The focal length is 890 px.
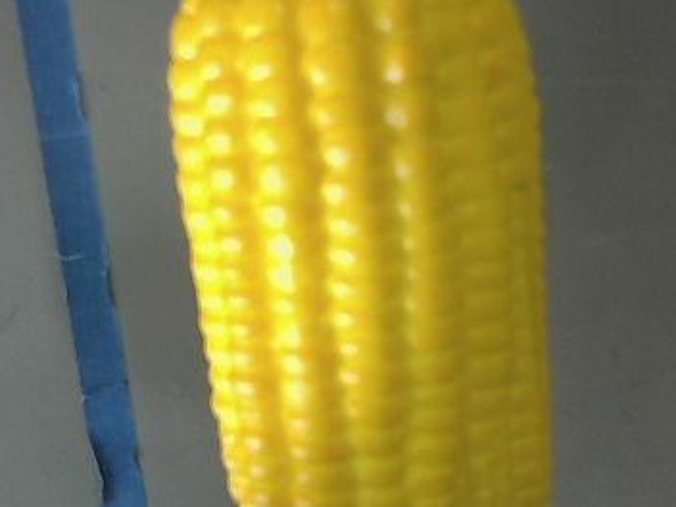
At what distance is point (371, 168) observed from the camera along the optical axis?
10.3 centimetres

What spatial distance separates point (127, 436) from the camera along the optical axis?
0.19m

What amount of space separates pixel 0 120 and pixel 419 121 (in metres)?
0.10

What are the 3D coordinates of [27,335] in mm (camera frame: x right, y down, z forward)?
(-64, 17, 183)

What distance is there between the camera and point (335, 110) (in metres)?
0.10

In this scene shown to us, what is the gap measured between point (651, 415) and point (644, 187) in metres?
0.05

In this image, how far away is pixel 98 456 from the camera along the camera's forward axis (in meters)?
0.19

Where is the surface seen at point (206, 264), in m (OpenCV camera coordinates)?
(-0.017, 0.001, 0.115)

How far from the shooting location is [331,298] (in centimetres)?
10.8

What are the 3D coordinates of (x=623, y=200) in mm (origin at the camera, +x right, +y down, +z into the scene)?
(62, -12, 195)

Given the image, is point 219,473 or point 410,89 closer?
point 410,89

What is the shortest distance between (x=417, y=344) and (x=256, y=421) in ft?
0.08

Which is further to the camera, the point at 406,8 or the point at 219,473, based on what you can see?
the point at 219,473

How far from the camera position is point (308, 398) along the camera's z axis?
113 mm

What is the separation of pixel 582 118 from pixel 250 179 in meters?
0.11

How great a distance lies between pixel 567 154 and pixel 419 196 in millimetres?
97

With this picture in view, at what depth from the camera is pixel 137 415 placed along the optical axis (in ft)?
0.62

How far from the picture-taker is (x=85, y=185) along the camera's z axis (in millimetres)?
178

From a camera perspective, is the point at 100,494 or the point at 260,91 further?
the point at 100,494

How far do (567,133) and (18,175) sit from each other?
0.375 ft

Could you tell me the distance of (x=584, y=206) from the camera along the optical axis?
7.66 inches
